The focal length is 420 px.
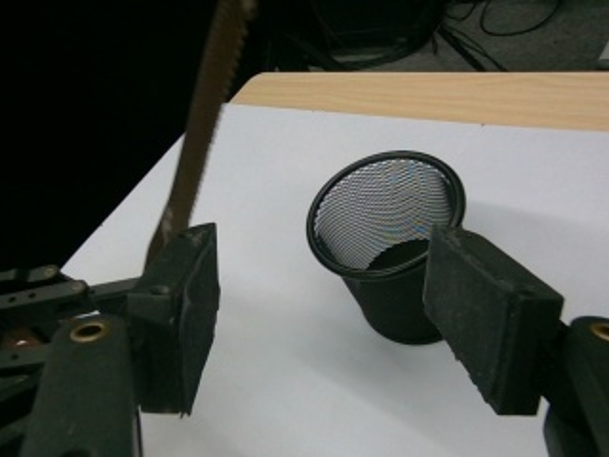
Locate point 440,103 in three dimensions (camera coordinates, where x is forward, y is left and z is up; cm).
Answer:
(44.4, -14.4, 13.2)

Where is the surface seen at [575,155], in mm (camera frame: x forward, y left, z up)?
(317, -203, 55)

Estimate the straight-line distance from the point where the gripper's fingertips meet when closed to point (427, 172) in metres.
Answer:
0.16

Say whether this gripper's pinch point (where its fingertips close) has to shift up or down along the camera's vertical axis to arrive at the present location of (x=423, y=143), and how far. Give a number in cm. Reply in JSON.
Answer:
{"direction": "up", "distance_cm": 8.5}

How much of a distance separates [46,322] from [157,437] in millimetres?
145

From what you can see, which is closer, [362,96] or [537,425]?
[537,425]

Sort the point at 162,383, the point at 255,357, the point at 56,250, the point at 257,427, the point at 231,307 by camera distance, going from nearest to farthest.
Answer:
the point at 162,383 → the point at 257,427 → the point at 255,357 → the point at 231,307 → the point at 56,250

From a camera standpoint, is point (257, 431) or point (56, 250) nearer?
point (257, 431)

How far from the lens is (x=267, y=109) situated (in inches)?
21.35

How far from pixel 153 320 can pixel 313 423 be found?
0.781ft

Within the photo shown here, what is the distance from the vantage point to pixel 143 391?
7.0 cm

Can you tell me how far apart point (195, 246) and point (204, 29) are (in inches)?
60.14

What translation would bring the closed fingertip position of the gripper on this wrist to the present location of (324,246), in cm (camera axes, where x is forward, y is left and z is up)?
(13.9, -0.8, -0.5)

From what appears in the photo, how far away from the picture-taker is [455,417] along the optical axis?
245 mm

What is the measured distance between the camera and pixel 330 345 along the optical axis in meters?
0.30

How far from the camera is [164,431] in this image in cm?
31.6

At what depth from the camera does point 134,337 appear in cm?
6.9

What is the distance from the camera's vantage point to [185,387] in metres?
0.07

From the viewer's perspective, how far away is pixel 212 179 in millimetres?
495

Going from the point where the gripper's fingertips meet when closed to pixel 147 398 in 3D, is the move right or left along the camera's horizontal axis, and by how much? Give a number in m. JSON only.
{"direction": "left", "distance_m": 0.031}

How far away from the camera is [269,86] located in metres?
0.62

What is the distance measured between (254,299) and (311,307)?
5.7 cm

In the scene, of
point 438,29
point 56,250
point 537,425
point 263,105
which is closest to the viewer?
point 537,425

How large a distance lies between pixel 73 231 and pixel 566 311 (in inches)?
50.08

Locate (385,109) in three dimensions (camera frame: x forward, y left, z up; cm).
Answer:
(47.6, -9.2, 13.6)

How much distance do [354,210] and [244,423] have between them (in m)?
0.17

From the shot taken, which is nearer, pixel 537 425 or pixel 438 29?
pixel 537 425
